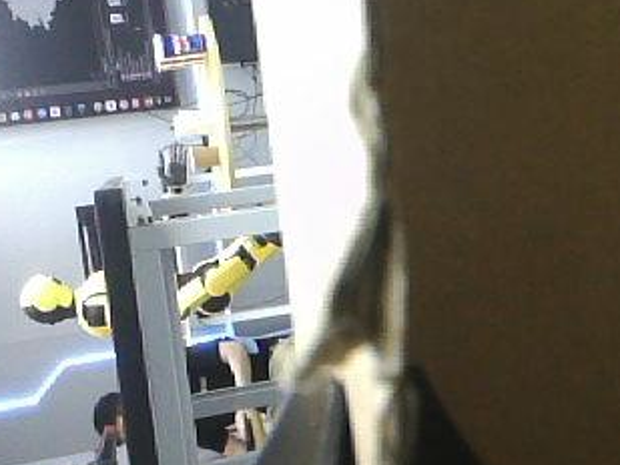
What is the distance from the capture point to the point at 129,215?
5.640 ft

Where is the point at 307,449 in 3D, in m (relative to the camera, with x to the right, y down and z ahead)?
(0.000, 0.021, 0.096)

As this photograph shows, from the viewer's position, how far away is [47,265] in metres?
5.009

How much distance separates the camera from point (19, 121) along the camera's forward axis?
4.885 m

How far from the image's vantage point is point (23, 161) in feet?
16.114

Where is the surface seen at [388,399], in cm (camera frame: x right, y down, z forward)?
(0.8, 1.8, 10.5)

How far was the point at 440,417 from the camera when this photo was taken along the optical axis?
0.102 metres

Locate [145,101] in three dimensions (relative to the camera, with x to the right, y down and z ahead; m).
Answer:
(-0.819, -0.658, 4.964)

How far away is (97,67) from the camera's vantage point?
4902 mm

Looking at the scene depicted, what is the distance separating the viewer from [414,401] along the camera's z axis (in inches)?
4.13

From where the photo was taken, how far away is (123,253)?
1671 mm

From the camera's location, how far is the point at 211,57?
3267mm
